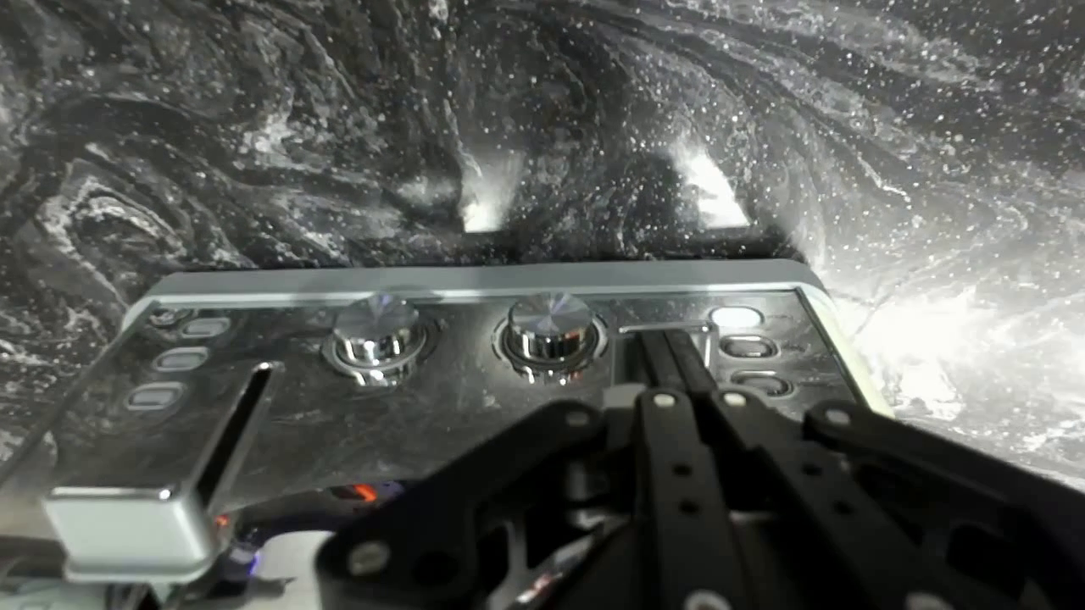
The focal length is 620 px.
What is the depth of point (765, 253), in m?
0.25
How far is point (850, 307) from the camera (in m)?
0.27
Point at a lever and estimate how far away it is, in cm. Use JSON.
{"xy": [130, 529], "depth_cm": 12.9}
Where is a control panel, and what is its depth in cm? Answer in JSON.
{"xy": [441, 415], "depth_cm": 18.2}
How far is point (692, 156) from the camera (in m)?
0.23
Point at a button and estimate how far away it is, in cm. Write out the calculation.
Position in the image: (735, 318)
Endpoints: (710, 317), (763, 317)
Apparent span = 763 - 710 = 53 px
Physical span ≈ 1.7 cm
Distance from the camera = focal length * physical span / apparent span = 620 * 1.7 / 53 = 19.9 cm
